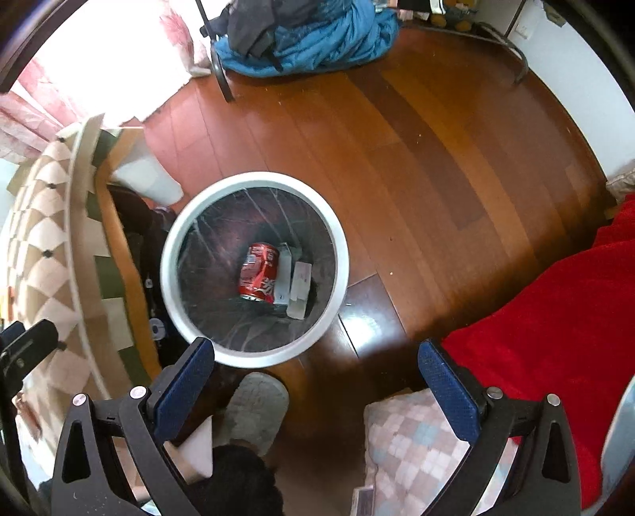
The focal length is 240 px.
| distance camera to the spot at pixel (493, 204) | 20.8 inches |
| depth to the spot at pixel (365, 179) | 22.1 inches |
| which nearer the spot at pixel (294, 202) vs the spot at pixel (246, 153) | The spot at pixel (294, 202) |
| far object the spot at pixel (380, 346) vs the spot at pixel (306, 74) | The spot at pixel (306, 74) |
